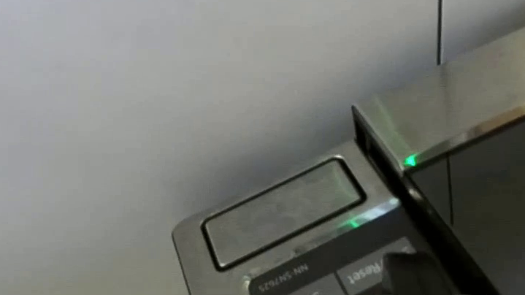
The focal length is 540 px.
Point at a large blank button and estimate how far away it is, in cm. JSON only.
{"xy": [285, 212], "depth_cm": 21.4}
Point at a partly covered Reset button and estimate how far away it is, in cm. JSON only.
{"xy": [359, 273], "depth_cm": 19.2}
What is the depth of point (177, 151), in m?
0.23
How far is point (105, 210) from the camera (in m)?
0.24
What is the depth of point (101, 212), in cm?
23.7
